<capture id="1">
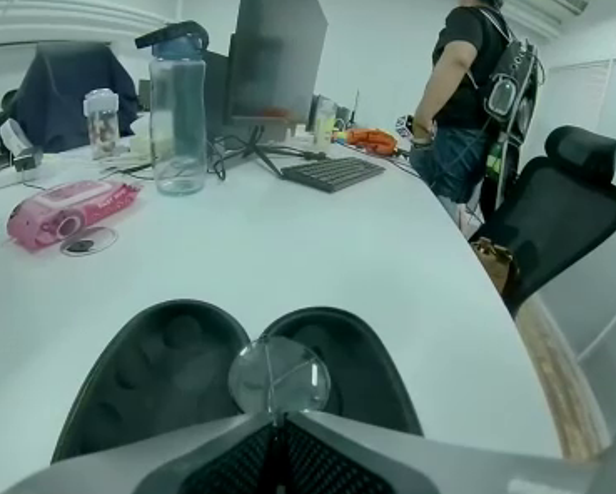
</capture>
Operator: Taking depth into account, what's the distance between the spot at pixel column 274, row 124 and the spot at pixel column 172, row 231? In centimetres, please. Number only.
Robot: 39.9
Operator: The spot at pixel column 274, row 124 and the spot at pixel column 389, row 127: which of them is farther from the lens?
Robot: spot at pixel column 389, row 127
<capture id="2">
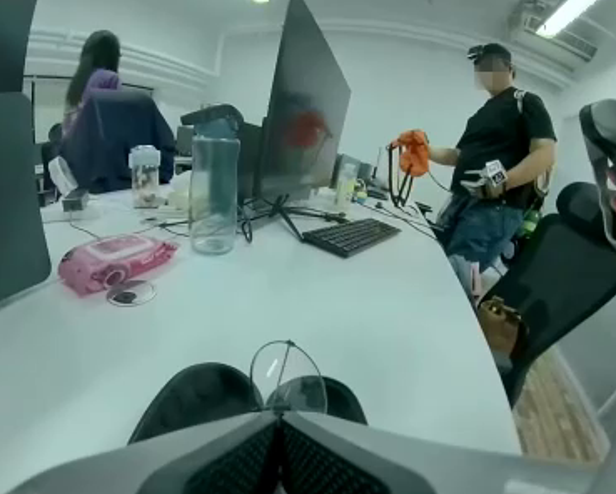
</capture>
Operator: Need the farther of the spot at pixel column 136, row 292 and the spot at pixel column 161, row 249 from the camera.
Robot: spot at pixel column 161, row 249
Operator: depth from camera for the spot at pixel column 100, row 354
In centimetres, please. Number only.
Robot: 17.7
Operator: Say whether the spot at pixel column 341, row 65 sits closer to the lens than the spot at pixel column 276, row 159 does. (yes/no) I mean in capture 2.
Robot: no
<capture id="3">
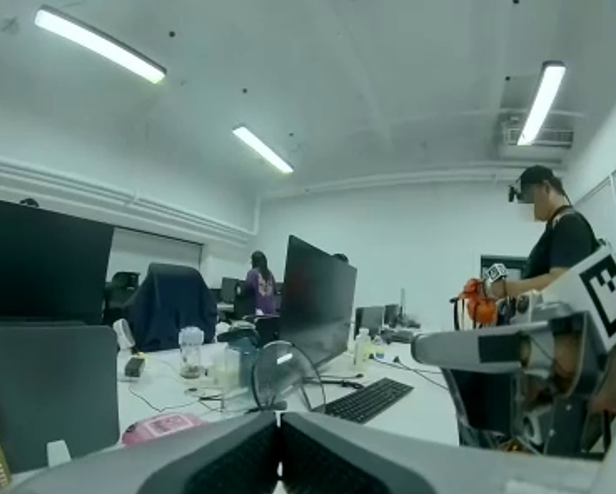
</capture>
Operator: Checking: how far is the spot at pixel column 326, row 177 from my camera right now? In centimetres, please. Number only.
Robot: 389.4
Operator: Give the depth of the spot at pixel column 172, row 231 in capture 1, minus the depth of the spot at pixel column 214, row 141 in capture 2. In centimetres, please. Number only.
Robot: -10.2
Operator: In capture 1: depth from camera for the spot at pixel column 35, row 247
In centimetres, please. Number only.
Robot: 18.5
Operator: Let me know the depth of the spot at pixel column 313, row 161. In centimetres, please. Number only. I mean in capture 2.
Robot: 68.2
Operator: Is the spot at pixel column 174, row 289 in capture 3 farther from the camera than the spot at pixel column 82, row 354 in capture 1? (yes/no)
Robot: yes
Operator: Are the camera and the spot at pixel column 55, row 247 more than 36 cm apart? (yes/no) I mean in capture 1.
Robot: no
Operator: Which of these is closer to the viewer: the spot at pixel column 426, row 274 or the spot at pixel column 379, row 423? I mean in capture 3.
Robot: spot at pixel column 379, row 423
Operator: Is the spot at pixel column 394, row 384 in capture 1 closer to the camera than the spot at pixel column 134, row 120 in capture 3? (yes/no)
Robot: yes
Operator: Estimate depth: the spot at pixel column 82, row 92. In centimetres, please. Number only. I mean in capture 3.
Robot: 203.9
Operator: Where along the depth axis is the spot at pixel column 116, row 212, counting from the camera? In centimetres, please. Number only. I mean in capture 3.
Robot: 248.3
